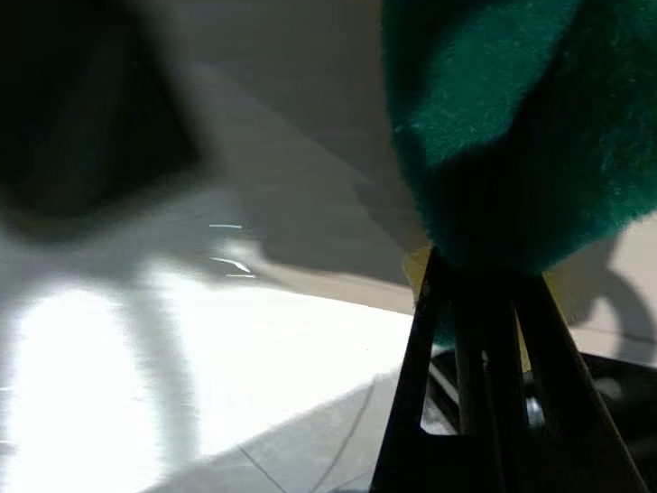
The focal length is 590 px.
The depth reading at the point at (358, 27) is 16.4 cm.
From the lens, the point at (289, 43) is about 16.5 cm away.
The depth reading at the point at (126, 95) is 16.4 cm.
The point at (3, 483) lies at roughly 21.8 cm from the camera.
